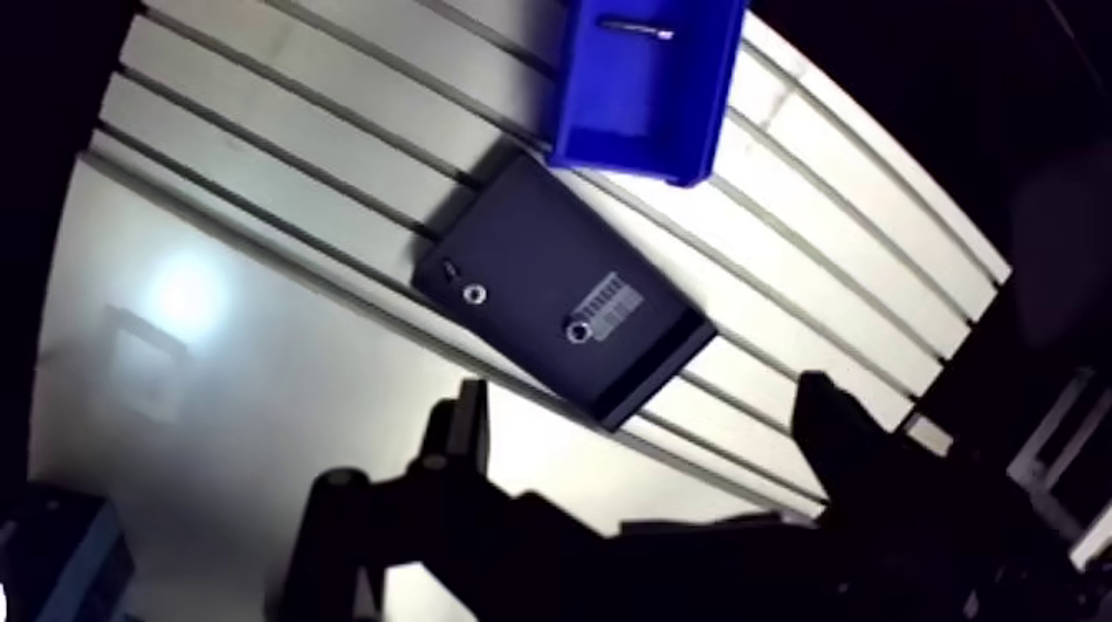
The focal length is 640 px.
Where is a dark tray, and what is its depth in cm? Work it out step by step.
Pixel: (530, 248)
Edge pixels: (510, 359), (621, 236)
Size in the image = sqrt((621 - 510)**2 + (359 - 236)**2) = 166 px
Actual size ~ 12.9 cm
Distance = focal length * actual size / size in the image = 640 * 12.9 / 166 = 49.7 cm
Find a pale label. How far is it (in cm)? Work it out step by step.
Pixel: (608, 303)
Edge pixels: (589, 324), (629, 285)
Size in the image = sqrt((629 - 589)**2 + (324 - 285)**2) = 56 px
Actual size ~ 4.4 cm
Distance = focal length * actual size / size in the image = 640 * 4.4 / 56 = 50.3 cm
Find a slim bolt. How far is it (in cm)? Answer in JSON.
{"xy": [637, 28], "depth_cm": 40.4}
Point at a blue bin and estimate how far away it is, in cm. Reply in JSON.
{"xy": [637, 110], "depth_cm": 43.8}
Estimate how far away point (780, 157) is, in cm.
46.7
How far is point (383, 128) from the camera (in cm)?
43.9
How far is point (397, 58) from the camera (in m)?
0.419
